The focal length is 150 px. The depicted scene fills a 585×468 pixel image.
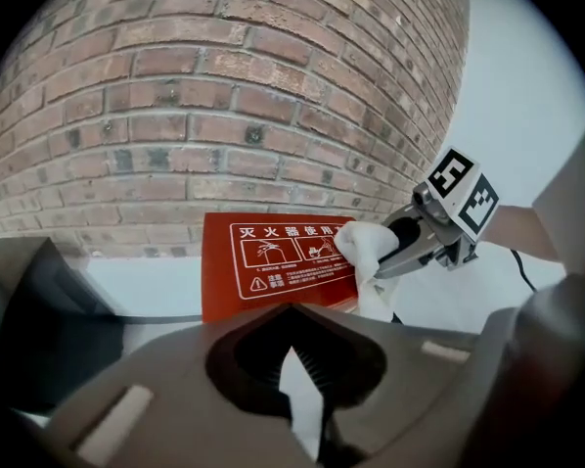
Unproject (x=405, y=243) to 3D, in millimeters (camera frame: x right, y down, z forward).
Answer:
(154, 13, 174)

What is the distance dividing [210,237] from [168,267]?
0.308 m

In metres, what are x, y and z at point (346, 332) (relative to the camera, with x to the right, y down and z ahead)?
(0.026, 0.047, 0.061)

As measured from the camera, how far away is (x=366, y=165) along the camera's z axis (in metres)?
0.394

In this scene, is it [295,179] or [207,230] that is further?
[295,179]

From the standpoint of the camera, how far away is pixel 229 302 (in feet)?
0.460

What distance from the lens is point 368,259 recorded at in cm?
16.8

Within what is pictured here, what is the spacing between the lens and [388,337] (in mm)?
50

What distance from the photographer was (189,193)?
267mm

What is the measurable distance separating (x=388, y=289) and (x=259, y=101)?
383mm

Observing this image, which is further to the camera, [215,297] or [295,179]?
[295,179]

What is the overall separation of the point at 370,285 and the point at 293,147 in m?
0.297

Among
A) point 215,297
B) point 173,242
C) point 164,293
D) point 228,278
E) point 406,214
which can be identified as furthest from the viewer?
point 164,293

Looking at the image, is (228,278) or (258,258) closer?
(228,278)

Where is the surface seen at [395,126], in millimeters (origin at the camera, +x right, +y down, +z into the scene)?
(313, -320, 333)

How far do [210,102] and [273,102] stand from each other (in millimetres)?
113

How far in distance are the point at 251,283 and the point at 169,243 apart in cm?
31.4

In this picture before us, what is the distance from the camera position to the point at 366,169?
404 mm

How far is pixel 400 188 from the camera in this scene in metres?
0.532

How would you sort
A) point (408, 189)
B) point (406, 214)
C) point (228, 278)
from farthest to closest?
1. point (408, 189)
2. point (406, 214)
3. point (228, 278)

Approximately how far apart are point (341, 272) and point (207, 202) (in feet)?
1.001

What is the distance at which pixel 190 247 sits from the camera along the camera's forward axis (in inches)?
13.79

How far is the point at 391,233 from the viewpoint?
0.625ft
